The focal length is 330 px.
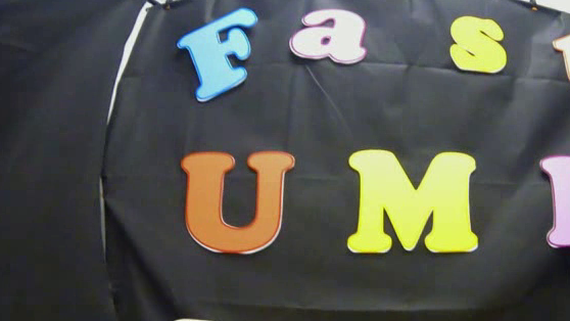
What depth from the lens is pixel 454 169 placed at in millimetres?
790

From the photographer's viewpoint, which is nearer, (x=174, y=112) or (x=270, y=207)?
(x=270, y=207)

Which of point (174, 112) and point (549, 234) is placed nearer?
point (549, 234)

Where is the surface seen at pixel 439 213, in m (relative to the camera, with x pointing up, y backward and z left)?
(-0.148, -0.766, -0.399)

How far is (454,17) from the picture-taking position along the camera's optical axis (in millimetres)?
913

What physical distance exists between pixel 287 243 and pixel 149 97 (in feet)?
2.278

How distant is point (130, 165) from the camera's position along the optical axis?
3.065 feet

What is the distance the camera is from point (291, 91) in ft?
3.090

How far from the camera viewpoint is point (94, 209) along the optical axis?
84.3 cm

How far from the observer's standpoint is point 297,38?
992mm

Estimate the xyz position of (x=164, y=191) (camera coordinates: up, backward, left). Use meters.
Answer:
(-0.087, -0.911, 0.355)

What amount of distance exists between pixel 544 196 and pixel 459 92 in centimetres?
43.0

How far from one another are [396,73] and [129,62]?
2.952ft

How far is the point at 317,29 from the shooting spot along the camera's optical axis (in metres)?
0.990

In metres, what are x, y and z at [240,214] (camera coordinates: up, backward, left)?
(-0.159, -0.868, 0.123)

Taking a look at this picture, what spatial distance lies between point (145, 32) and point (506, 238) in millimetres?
1430

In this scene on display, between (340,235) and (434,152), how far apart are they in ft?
1.195

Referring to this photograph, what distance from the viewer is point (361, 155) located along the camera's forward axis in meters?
0.847

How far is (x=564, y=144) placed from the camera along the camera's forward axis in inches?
28.79

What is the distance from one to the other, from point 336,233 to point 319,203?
9.8cm

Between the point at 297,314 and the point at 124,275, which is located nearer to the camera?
the point at 297,314
